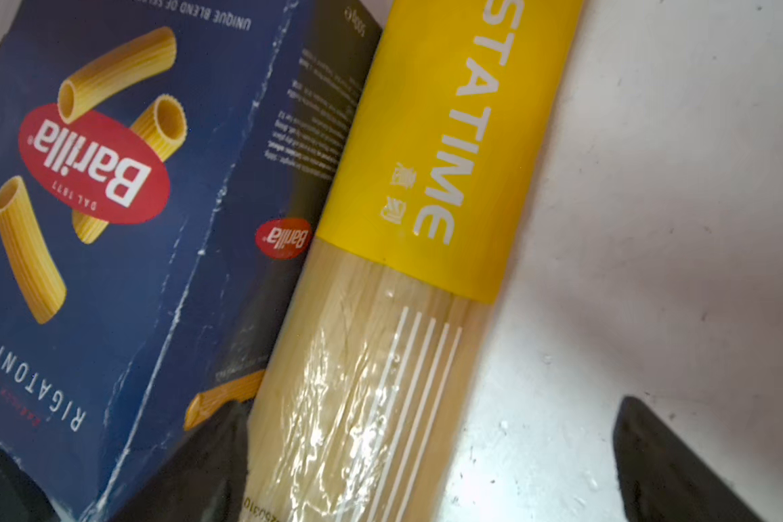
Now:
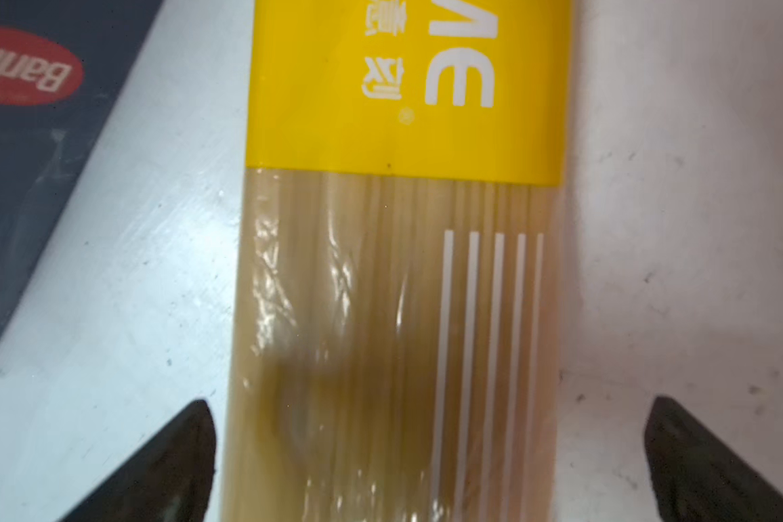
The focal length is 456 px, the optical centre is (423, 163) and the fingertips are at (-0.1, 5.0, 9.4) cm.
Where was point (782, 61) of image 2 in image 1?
[764, 148]
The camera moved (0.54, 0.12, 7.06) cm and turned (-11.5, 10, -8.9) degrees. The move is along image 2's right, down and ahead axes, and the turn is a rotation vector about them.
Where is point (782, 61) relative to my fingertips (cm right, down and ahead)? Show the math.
In image 1: (764, 148)
Lens distortion: small
With the camera's turn undone = (764, 148) rotated by (11.5, -10, 8.9) degrees = (662, 104)
Parallax in x = 662 - 782 = -120 px
Pixels from centre = 662 - 423 = 239 px
Depth = (focal length × move right - pixels from centre × move ahead) / parallax = (456 × 0.54 - 239 × 7.06) / (-120) = (246.24 - 1687.34) / (-120) = -1441.1 / (-120) = 12.0 cm
Right of the camera ≈ 9.5 cm
Down from the camera ≈ -2.5 cm
Offset = (right, down, depth) - fingertips = (9.5, -2.5, 12.0) - (-0.1, 5.0, 9.4) = (9.6, -7.5, 2.6) cm
Between the fingers? no
